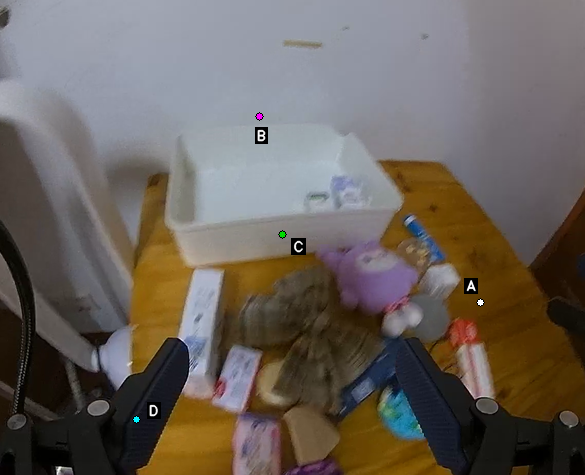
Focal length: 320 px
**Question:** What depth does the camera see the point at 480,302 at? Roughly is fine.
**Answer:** 0.40 m

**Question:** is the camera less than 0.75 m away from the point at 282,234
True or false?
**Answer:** True

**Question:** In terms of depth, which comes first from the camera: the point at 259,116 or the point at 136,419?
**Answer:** The point at 136,419

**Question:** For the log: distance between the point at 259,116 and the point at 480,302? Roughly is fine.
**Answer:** 0.48 m

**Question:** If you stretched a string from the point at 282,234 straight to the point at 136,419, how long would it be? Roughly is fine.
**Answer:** 0.33 m

